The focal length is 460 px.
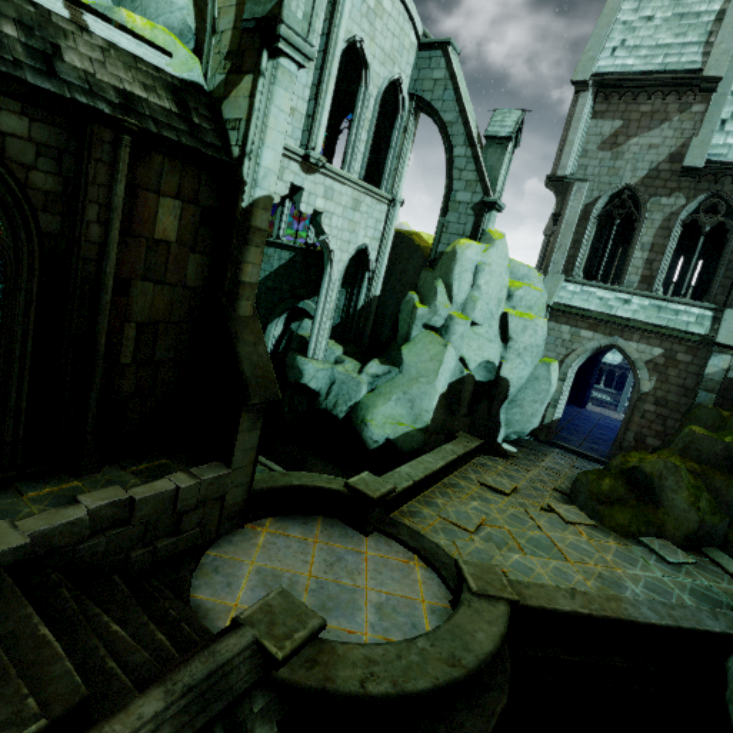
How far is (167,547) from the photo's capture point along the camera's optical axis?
815cm

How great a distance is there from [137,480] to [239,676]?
380 centimetres

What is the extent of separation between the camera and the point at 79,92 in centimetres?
626

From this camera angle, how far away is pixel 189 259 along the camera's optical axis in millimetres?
8522

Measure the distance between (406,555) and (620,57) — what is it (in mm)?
22229

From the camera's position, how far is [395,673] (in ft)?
20.6

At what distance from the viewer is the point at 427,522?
12033 millimetres

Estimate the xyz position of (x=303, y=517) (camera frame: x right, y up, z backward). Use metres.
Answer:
(-1.51, -3.58, -10.91)

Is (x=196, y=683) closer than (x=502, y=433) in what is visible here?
Yes

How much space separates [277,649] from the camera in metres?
5.84

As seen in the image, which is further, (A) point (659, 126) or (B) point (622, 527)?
(A) point (659, 126)

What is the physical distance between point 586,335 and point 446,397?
305 inches

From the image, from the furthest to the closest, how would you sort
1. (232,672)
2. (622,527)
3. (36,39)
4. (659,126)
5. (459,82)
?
(659,126), (459,82), (622,527), (36,39), (232,672)

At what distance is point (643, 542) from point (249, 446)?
11.6 meters

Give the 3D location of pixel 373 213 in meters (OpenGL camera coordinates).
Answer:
(0.27, 6.55, -19.36)

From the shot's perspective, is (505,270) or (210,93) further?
(505,270)

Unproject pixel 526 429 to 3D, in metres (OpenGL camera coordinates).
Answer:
(6.60, -2.59, -19.30)

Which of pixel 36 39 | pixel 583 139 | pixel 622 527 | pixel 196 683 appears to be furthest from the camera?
pixel 583 139

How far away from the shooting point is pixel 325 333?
19152 mm

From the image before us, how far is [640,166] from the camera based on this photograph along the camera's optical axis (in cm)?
1960

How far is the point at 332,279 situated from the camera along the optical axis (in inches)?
725

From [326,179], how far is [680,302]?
15106mm

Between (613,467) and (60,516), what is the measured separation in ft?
52.8
